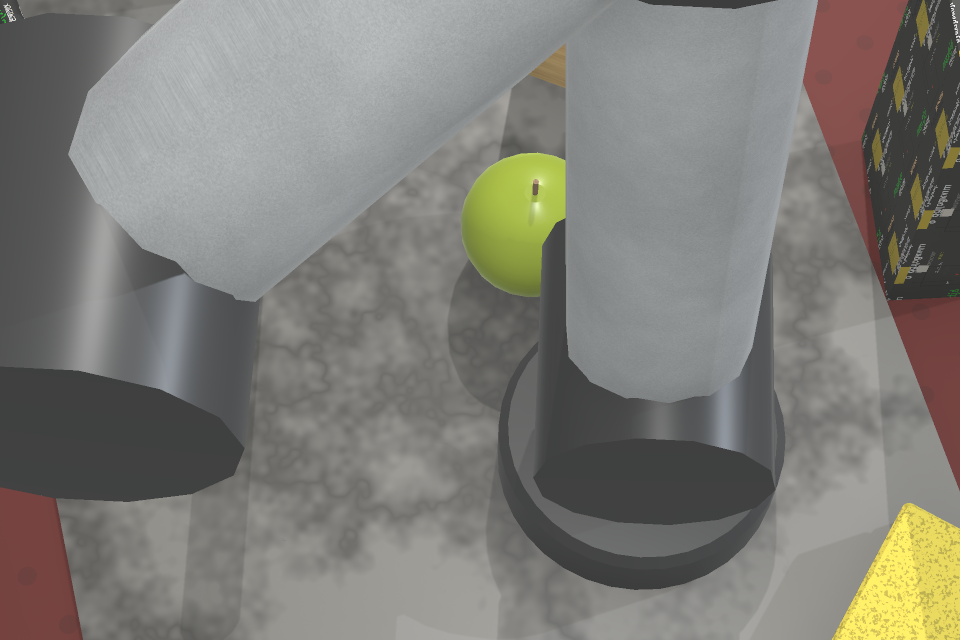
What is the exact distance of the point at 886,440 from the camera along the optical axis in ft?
3.079

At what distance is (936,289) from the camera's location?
3.157ft

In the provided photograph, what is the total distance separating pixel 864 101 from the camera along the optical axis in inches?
39.98

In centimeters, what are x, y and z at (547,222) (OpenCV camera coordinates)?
(2.9, -4.2, 91.9)

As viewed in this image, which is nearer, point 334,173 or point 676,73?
point 334,173

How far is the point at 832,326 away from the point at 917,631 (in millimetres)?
154

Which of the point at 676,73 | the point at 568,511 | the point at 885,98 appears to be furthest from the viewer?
the point at 885,98

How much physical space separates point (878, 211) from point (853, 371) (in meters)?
0.079

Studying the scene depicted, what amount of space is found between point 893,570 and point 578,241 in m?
0.259

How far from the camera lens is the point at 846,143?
100.6 centimetres

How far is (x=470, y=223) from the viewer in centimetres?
93.3

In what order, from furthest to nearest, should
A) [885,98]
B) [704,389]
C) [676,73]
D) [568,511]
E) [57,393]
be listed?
[885,98] > [568,511] > [704,389] > [676,73] > [57,393]

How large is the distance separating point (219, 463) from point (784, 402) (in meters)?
0.434

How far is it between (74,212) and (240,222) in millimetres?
41

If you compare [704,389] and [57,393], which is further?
[704,389]

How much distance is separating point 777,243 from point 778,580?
162 mm

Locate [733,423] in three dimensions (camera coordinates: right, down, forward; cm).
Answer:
(9.4, 3.8, 79.0)

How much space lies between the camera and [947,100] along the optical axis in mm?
844

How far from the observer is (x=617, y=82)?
1.959 feet

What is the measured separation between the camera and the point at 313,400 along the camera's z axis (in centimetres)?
94.5

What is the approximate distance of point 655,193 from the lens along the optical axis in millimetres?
643

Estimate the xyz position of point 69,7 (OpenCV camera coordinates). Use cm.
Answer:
(-19.9, -15.2, 103.1)
